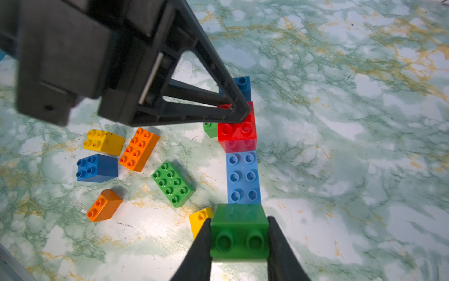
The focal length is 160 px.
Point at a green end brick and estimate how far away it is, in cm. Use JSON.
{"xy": [178, 190], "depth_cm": 22.8}
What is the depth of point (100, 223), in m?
0.24
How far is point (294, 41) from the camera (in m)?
0.31
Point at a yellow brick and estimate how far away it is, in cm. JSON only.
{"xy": [103, 142], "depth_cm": 24.4}
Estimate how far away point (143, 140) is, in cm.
25.9
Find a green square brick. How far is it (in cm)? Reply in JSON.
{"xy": [212, 131], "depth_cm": 24.2}
